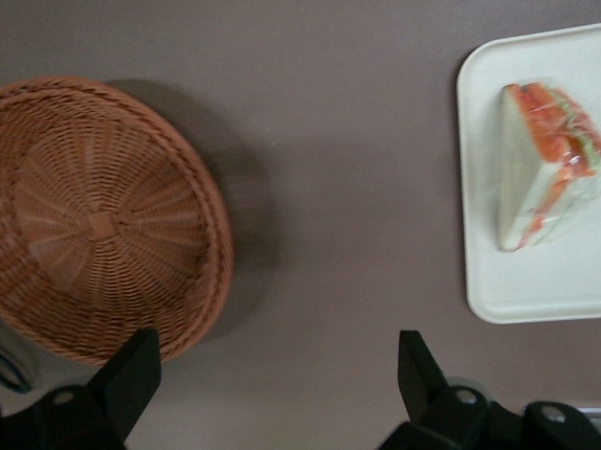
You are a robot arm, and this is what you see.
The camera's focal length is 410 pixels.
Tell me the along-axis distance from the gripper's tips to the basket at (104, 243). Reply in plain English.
About 26.1 cm, forward only.
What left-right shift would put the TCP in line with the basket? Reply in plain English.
20.6 cm left or so.
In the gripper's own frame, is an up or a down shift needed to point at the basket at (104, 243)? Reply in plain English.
Move the gripper down.
